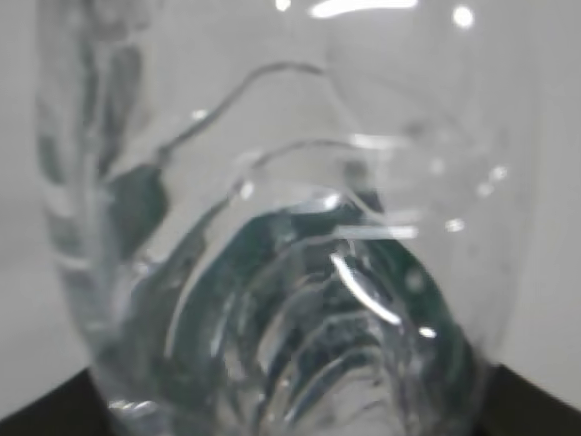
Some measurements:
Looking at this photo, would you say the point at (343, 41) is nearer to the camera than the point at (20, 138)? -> no
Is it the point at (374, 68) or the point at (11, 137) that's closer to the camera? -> the point at (11, 137)
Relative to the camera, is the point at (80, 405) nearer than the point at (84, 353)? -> yes
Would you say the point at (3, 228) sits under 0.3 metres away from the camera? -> yes
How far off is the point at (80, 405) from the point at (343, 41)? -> roughly 0.309 metres
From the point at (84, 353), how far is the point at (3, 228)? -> roughly 0.069 metres
